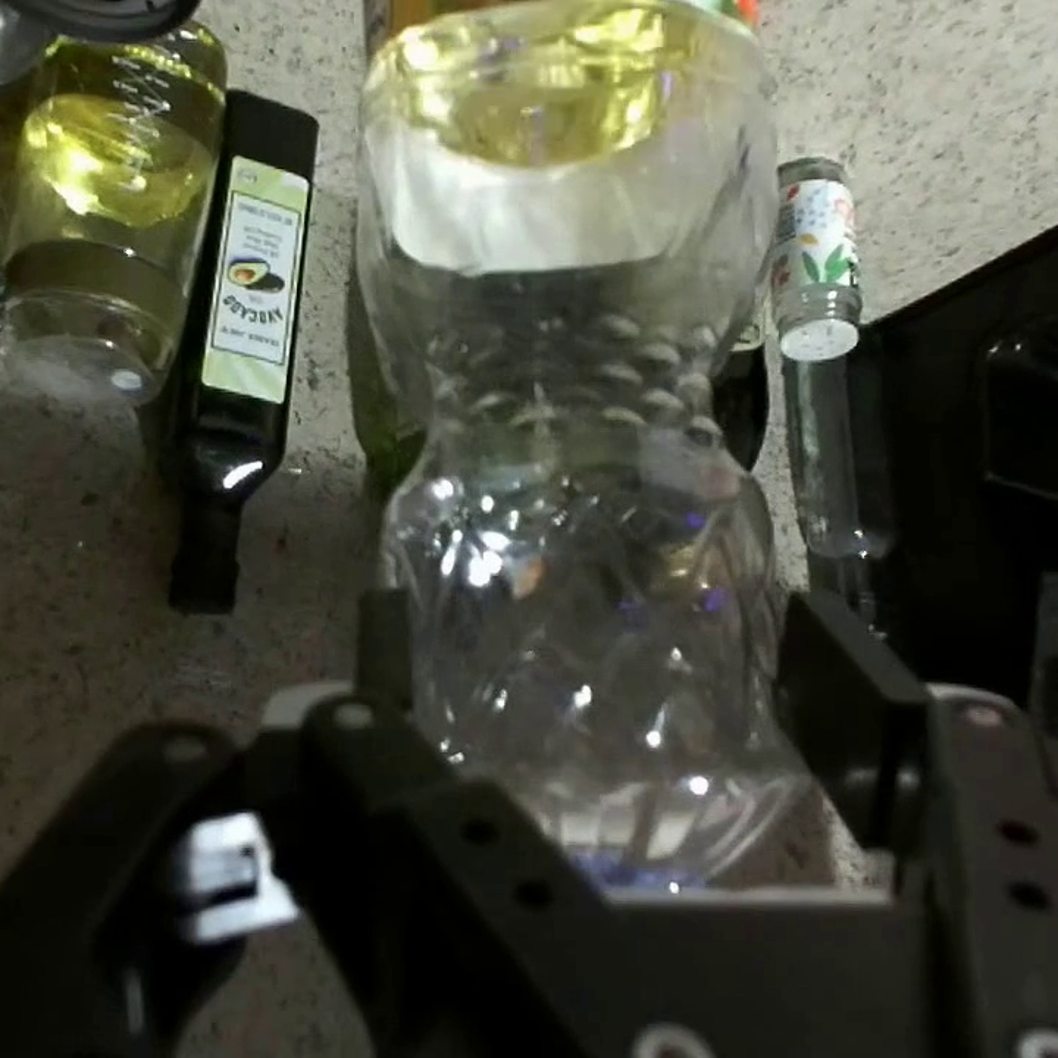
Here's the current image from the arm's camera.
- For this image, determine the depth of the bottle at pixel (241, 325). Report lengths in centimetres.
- Around 52.3 cm.
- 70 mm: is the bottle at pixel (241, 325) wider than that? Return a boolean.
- False
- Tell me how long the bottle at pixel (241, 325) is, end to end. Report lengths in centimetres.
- Maybe 26.8 cm.
